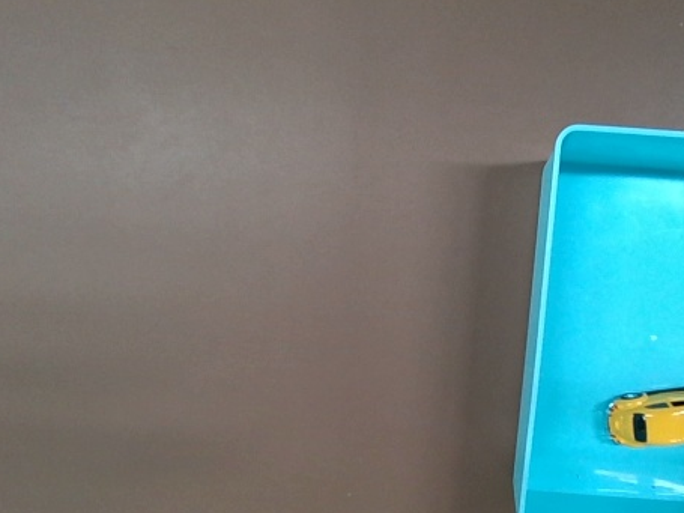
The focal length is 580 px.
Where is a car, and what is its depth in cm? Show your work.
Position in the image: (668, 415)
Opposite edges: (665, 391), (673, 444)
Size in the image = sqrt((673 - 665)^2 + (444 - 391)^2) = 54 px
True size: about 4.6 cm
Distance = focal length * true size / size in the image = 580 * 4.6 / 54 = 49.4 cm
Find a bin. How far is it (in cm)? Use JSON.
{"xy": [534, 346], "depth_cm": 44.3}
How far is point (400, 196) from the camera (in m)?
0.50
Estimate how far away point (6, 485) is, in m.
0.55
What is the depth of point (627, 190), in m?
0.50
